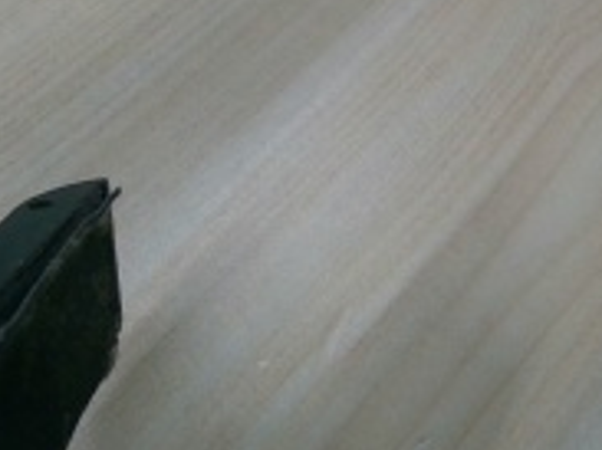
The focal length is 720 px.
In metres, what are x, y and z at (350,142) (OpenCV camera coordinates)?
(0.009, -0.016, 0.136)

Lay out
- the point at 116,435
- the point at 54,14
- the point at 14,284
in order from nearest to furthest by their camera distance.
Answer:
the point at 14,284, the point at 116,435, the point at 54,14

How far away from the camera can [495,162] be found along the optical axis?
0.448 ft

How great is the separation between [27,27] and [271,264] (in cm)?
7.0

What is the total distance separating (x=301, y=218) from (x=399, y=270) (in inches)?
0.78

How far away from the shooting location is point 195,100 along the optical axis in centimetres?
13.8

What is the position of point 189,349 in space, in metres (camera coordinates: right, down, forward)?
(-0.018, 0.020, 0.119)

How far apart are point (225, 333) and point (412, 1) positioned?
0.082 metres

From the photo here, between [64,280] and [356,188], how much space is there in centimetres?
6.5

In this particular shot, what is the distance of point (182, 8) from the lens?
14.6 centimetres

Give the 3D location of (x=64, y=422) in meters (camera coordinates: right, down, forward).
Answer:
(-0.026, 0.022, 0.082)

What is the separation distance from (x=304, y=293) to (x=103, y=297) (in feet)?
0.137

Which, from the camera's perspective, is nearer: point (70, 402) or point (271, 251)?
point (70, 402)

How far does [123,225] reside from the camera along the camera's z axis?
0.416 ft

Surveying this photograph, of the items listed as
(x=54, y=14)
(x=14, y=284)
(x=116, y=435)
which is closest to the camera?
(x=14, y=284)

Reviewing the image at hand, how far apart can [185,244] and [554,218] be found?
0.068 m

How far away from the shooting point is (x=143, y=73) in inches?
5.48

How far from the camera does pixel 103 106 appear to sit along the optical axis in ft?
0.445

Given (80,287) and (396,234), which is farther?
(396,234)

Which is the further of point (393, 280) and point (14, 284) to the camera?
point (393, 280)

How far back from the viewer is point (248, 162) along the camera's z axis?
0.436ft

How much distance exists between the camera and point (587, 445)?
117mm

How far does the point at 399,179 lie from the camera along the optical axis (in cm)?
13.4
